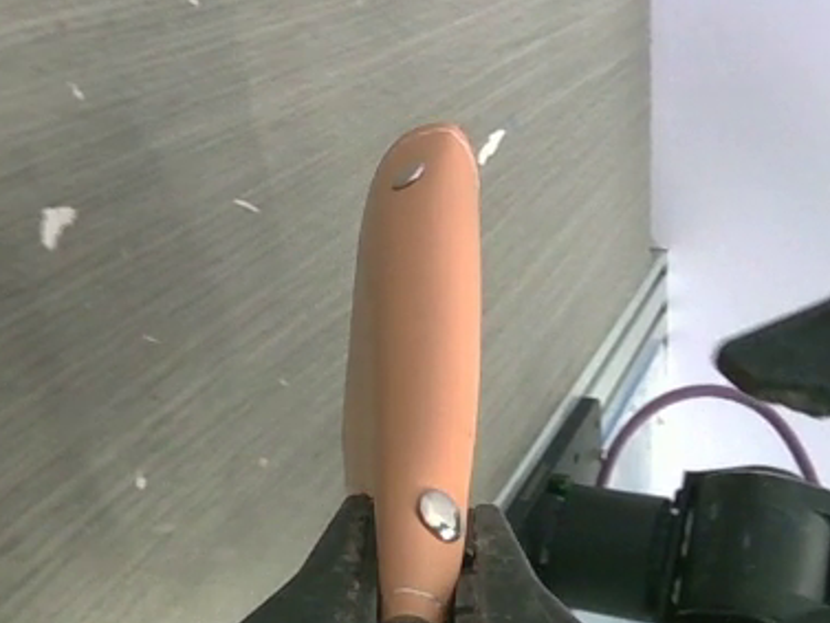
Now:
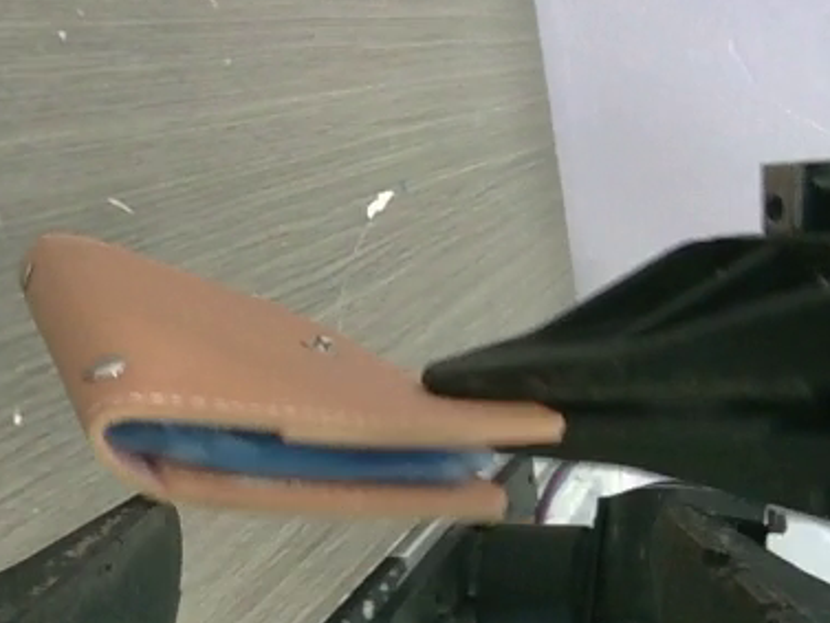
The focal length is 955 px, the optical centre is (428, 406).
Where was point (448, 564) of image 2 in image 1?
[526, 527]
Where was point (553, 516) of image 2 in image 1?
[613, 457]
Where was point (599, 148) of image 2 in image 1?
[696, 48]
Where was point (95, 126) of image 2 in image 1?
[226, 113]
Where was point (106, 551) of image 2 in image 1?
on the gripper
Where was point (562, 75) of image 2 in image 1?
out of view
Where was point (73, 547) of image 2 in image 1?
on the gripper
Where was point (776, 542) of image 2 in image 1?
out of view
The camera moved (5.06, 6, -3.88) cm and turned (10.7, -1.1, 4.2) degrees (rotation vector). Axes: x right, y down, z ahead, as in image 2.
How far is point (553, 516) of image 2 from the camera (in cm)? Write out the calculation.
Match in image 1: (613, 457)
Lens distortion: small
With the camera's turn undone = (613, 457) rotated by (-10.7, 1.1, -4.2) degrees = (647, 625)
Shift in y = 625 - 516 = 109 px
Pixels from centre = 625 - 406 = 219 px
Depth = (focal length * move down - pixels from centre * move ahead) / shift = (955 * 6 - 219 * (-3.88)) / 109 = (5730 - (-849.72)) / 109 = 6579.72 / 109 = 60.4 cm
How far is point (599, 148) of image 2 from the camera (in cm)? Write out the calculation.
Match in image 1: (696, 48)
Lens distortion: small
With the camera's turn undone = (696, 48) rotated by (-10.7, 1.1, -4.2) degrees = (682, 221)
Shift in x = 682 - 599 = 83 px
Pixels from centre = 682 - 428 = 254 px
Depth = (focal length * move right - pixels from centre * move ahead) / shift = (955 * 5.06 - 254 * (-3.88)) / 83 = (4832.3 - (-985.52)) / 83 = 5817.82 / 83 = 70.1 cm
